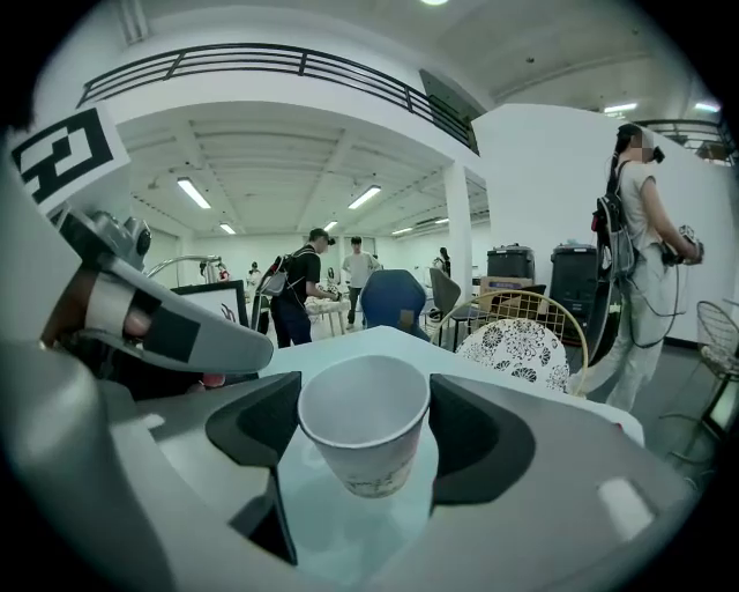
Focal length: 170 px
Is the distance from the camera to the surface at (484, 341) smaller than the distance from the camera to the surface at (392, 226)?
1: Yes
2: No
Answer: 1: Yes
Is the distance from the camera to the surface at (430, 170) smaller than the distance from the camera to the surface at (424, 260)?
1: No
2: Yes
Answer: 2: Yes
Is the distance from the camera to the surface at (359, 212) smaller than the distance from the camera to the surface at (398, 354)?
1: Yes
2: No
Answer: 2: No
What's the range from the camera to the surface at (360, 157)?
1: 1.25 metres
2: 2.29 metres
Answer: 2: 2.29 metres
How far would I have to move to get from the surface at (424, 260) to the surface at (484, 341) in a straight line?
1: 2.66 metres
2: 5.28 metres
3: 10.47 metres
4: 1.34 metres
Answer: 2: 5.28 metres
